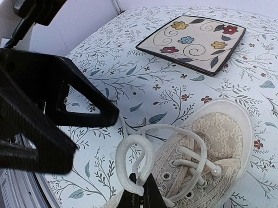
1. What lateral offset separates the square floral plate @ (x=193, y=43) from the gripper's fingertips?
12.0 centimeters to the right, roughly.
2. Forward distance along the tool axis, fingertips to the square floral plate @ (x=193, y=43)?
Still 26.5 centimeters.
